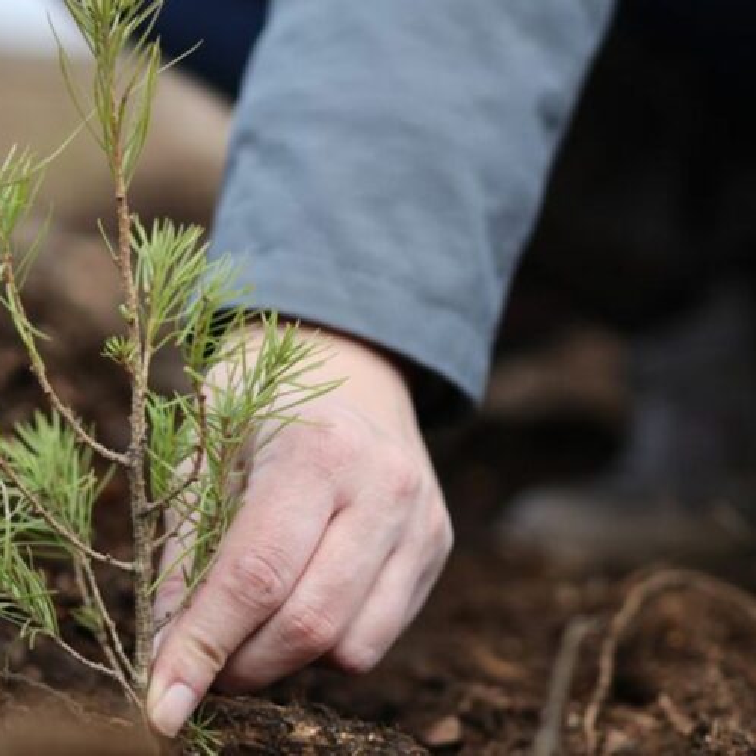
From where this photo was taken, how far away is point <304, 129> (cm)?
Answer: That's 71.2 cm.
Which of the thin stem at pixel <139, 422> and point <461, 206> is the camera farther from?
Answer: I think point <461, 206>.
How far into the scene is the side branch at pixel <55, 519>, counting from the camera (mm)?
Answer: Estimated at 584 mm.
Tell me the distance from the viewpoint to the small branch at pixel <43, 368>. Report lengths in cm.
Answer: Depth: 55.7 cm.
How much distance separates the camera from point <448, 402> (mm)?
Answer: It's 732 mm away.
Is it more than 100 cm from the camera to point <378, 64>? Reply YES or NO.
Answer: NO
